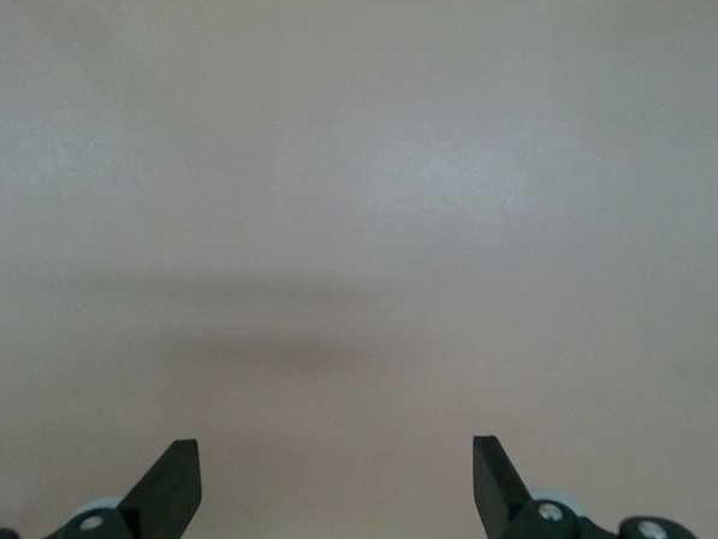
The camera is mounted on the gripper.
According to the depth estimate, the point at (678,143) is five hundred ninety-three millimetres from the camera.
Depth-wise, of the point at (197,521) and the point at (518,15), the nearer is the point at (518,15).
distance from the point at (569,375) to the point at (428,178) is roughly three hundred thirty-two millimetres
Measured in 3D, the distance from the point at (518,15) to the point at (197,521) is eight hundred twenty-two millimetres.
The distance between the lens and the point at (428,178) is six hundred ten millimetres.
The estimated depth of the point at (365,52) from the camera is five hundred ninety-six millimetres.
